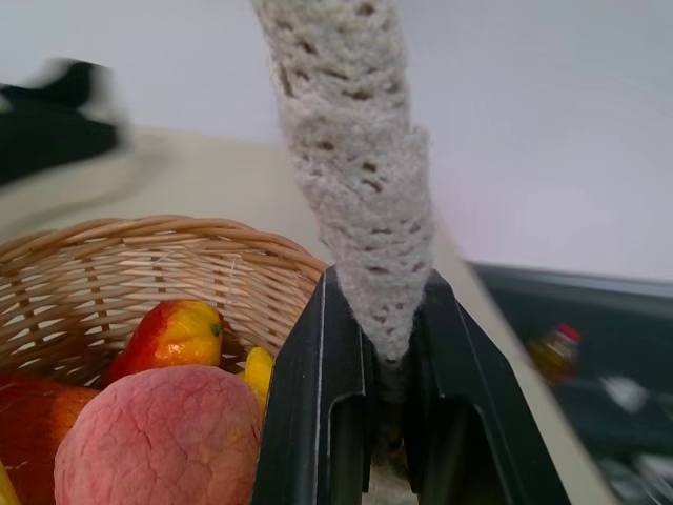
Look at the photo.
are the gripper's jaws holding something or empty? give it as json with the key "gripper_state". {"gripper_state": "holding something"}
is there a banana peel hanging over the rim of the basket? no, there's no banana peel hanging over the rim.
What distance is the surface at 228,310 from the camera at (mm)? Approx. 221 mm
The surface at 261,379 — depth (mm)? Approx. 195 mm
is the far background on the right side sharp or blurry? it's blurry and out of focus.
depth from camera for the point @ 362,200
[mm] Approx. 57 mm
